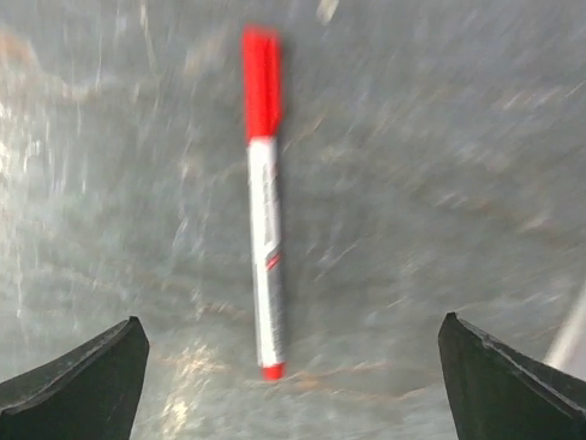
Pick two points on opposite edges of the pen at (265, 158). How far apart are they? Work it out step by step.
True size ≈ 14.8 cm
Endpoints: (261, 26), (273, 379)
Apparent size = √((273 − 261)² + (379 − 26)²) = 353 px
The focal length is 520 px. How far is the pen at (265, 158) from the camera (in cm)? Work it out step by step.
Depth = focal length × true size ÷ apparent size = 520 × 14.8 ÷ 353 = 21.8 cm
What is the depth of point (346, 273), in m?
0.23
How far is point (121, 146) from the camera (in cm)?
20.9
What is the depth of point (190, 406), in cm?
23.6
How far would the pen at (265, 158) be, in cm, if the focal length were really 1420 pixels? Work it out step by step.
Depth = focal length × true size ÷ apparent size = 1420 × 14.8 ÷ 353 = 59.5 cm
